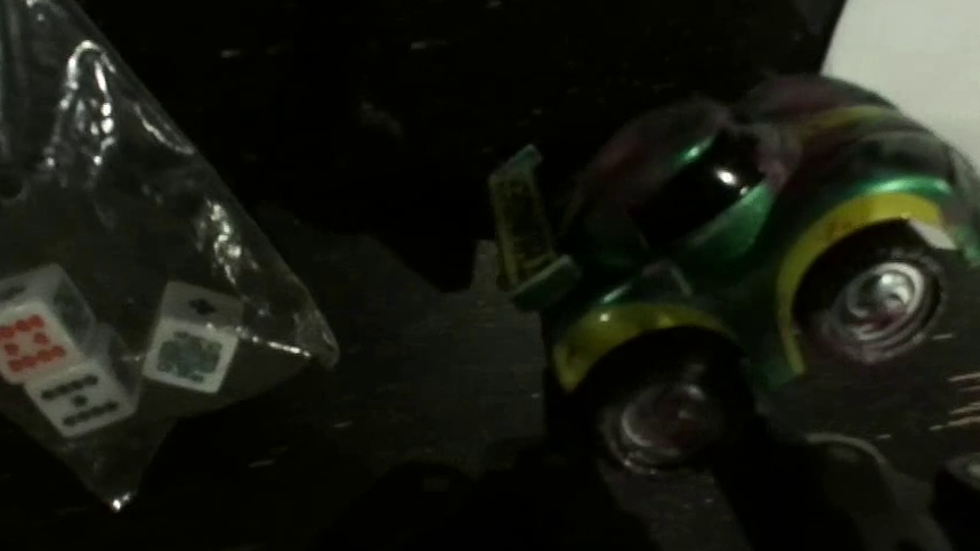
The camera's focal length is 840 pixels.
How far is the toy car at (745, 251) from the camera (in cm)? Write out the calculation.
Real span ≈ 5.1 cm
Endpoints: (700, 97), (784, 383)
Span in pixels = √((784 - 700)² + (383 - 97)²) = 298 px
Depth = focal length · real span / span in pixels = 840 · 5.1 / 298 = 14.4 cm
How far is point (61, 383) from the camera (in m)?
0.169
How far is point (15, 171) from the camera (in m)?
0.152
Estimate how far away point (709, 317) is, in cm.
13.6
